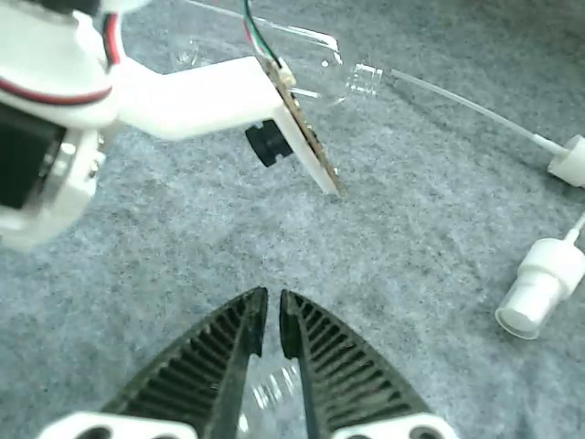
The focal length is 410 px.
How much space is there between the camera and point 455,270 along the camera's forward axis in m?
0.190

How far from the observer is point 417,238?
7.75 inches

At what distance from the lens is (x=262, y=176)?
0.680 ft

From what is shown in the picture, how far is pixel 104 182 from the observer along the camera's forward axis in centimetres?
19.5

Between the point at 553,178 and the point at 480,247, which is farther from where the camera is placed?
the point at 553,178

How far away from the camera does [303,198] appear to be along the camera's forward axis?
203 millimetres

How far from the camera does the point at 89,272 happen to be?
0.171 m

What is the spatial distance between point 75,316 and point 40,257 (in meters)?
0.032

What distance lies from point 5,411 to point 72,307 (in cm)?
4.0

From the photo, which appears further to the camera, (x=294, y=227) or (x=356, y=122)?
(x=356, y=122)

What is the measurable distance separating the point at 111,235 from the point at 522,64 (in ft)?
0.914

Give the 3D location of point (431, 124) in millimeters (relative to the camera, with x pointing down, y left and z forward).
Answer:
(-56, -75, 241)

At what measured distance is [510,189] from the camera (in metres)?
0.220

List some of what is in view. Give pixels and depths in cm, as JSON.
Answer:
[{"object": "bare bottle", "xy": [315, 55], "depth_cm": 21.9}]

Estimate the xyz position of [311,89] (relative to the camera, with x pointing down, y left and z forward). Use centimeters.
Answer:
(-7.7, -0.5, 24.2)

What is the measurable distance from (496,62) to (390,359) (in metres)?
0.222

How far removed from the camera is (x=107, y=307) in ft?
0.538
